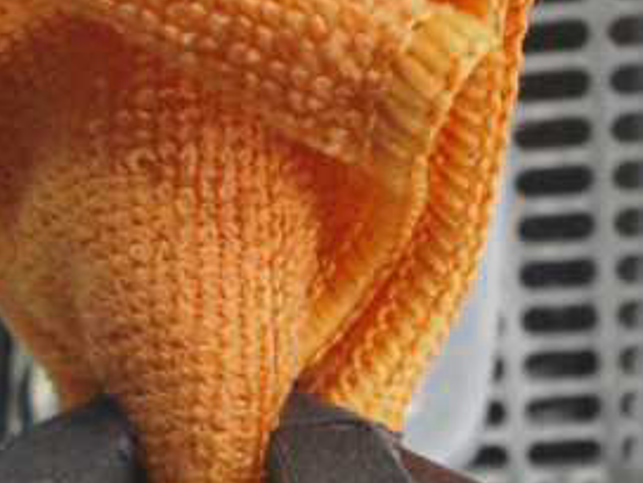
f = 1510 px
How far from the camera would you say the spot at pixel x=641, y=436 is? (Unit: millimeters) 478 mm
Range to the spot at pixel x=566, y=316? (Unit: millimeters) 476 mm
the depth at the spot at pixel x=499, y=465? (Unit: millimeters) 487 mm
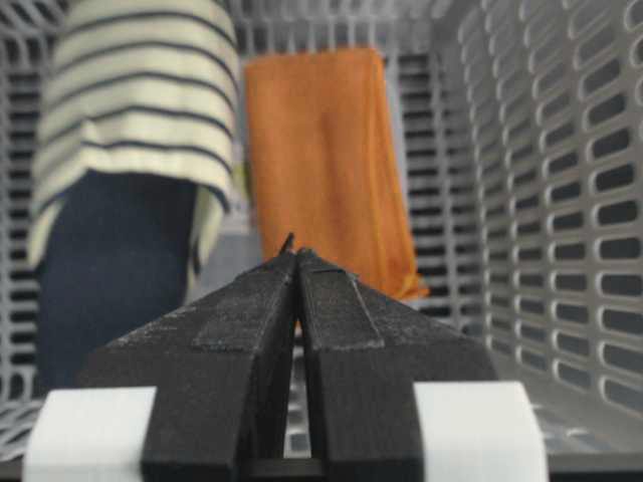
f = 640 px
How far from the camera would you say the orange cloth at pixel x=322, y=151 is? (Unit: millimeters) 358 mm
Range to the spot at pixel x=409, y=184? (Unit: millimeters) 466 mm
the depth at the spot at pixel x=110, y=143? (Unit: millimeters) 327 mm
